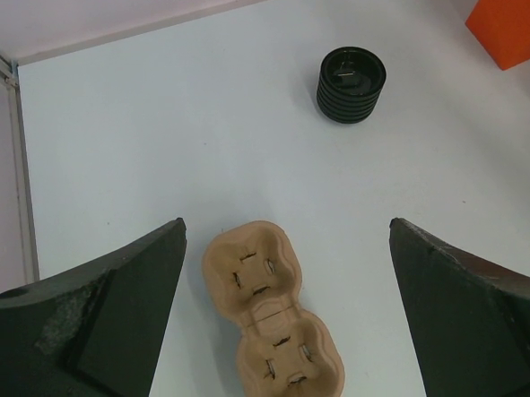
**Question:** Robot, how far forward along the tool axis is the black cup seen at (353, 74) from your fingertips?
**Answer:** 0.358m

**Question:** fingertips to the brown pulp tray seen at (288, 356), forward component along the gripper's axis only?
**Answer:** 0.022m

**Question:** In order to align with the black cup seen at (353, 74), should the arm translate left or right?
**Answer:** Right

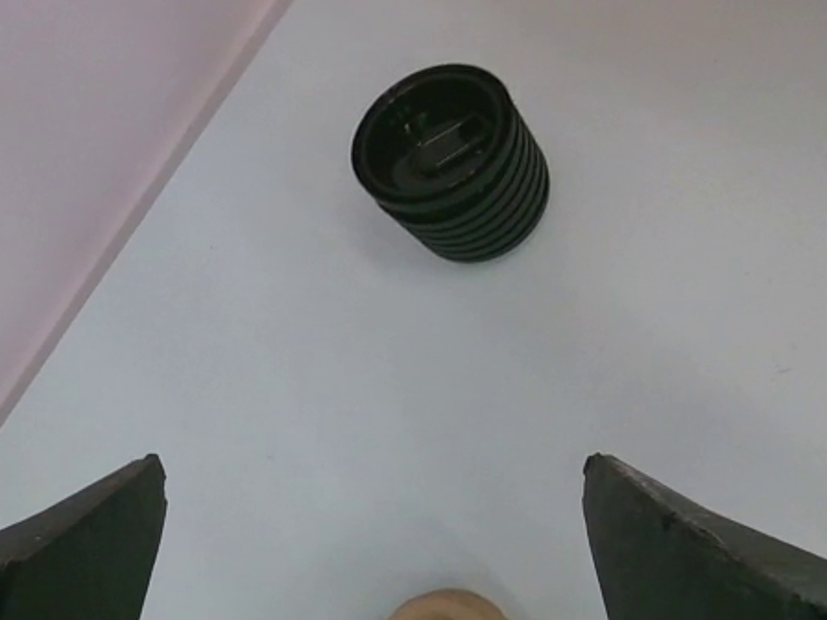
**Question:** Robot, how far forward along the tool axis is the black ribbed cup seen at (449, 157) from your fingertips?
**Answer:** 0.265m

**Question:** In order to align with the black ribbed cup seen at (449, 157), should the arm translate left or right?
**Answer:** Right

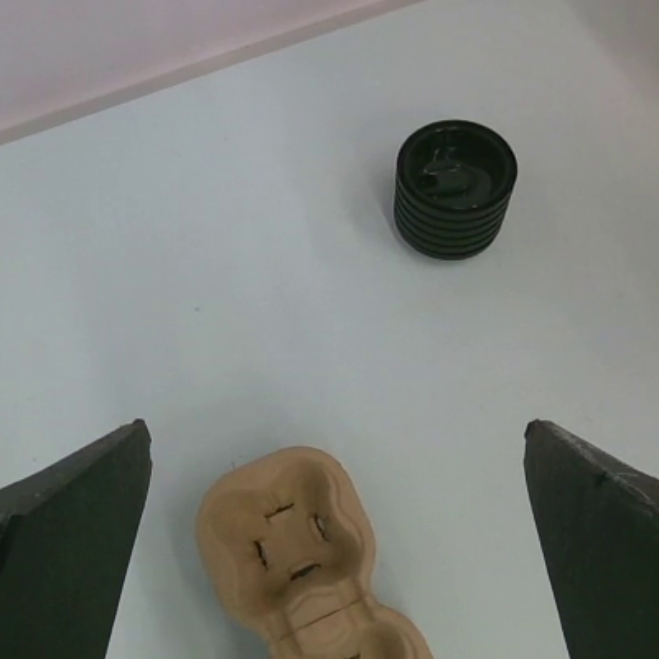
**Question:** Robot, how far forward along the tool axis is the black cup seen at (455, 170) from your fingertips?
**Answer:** 0.353m

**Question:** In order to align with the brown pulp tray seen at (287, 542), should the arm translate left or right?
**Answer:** Left

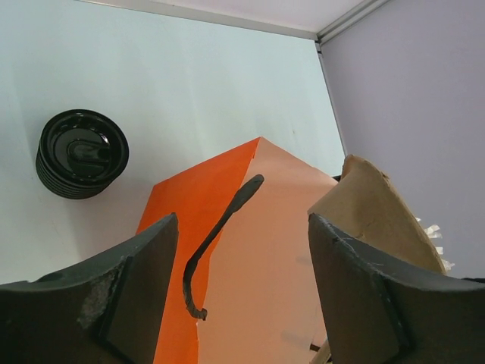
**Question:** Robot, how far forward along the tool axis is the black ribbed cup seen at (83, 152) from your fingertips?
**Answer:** 0.164m

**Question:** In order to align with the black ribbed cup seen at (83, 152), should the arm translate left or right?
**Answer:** Left

